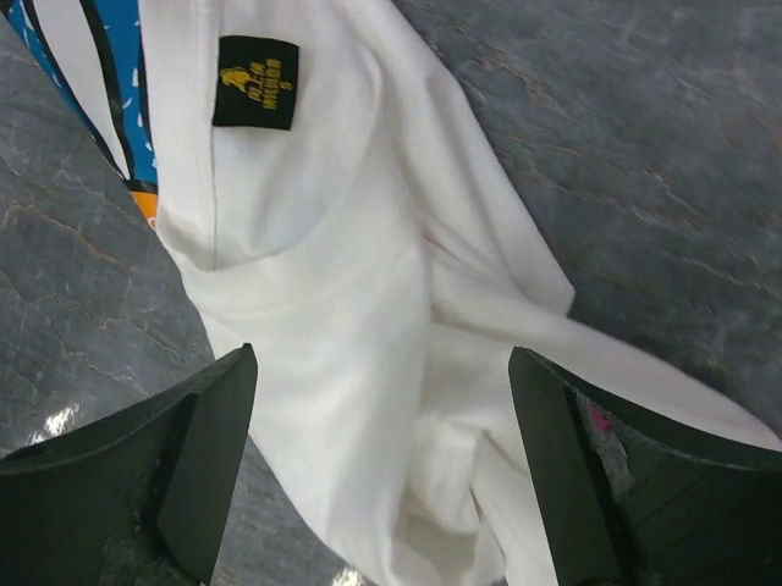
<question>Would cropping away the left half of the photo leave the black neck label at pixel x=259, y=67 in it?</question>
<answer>no</answer>
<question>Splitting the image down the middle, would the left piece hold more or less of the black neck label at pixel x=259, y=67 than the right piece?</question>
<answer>more</answer>
